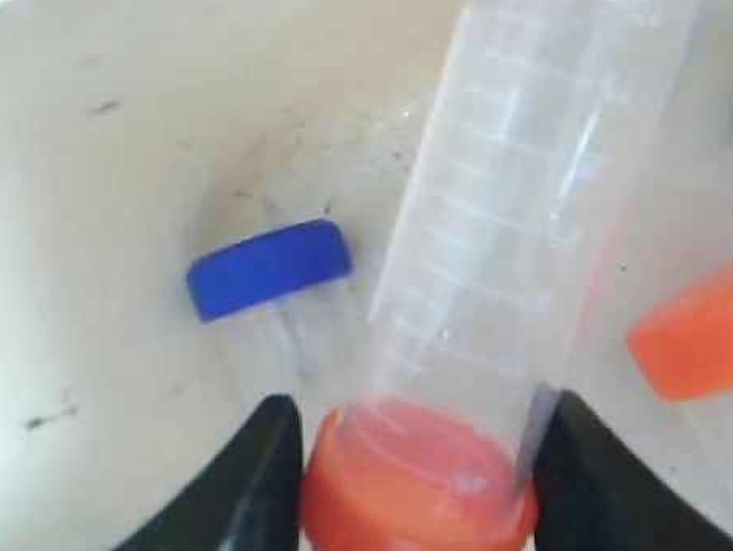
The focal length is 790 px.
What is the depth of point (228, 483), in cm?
8.9
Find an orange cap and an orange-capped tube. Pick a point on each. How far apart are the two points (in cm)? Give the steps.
Orange cap: pixel (418, 521), depth ≈ 10.1 cm
Orange-capped tube: pixel (535, 176), depth ≈ 12.0 cm
Difference across the image ≈ 4.8 cm
Depth difference = 12.0 − 10.1 = 1.9 cm
Distance = √(difference across the image² + depth difference²) = √(4.8² + 1.9²) = 5.2 cm
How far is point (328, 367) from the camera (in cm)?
17.8
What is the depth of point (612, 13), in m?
0.115
